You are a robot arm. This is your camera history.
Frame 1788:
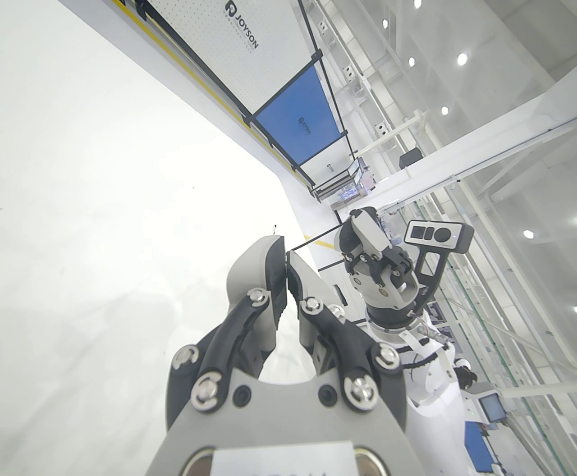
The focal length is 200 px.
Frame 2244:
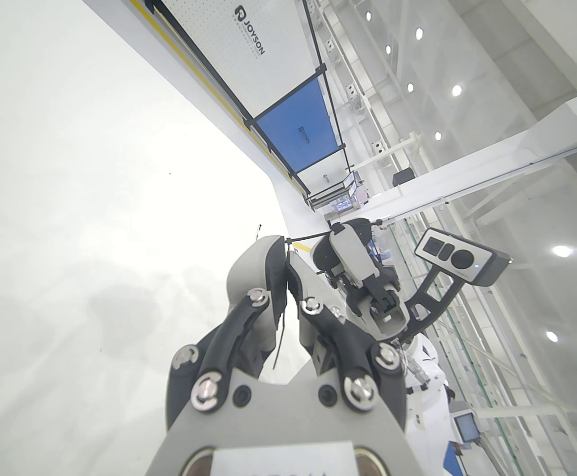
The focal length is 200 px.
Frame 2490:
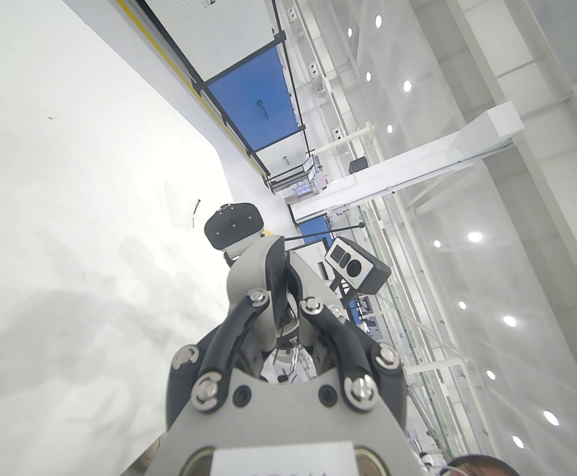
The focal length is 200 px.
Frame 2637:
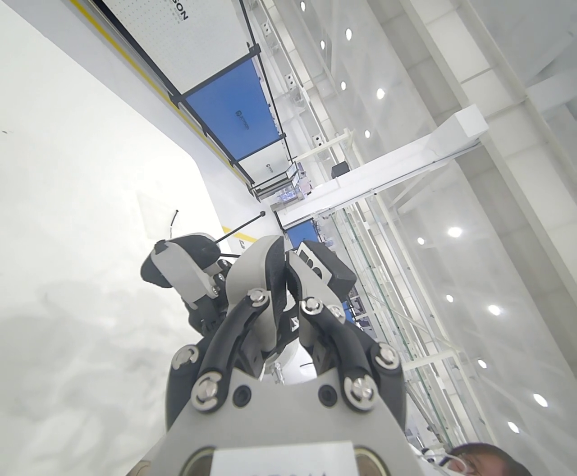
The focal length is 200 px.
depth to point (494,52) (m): 2.04
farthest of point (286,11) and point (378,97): point (286,11)
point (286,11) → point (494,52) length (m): 4.12
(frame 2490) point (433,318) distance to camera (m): 3.84
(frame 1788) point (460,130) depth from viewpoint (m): 3.18
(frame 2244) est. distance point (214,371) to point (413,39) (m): 5.12
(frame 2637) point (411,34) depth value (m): 2.52
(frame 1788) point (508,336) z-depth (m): 3.63
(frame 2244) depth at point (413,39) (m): 3.27
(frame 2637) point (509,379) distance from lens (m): 2.76
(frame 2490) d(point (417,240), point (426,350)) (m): 2.30
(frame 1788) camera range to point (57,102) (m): 0.19
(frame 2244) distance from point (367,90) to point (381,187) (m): 2.18
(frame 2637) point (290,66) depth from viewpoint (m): 4.16
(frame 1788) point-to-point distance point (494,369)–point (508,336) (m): 0.79
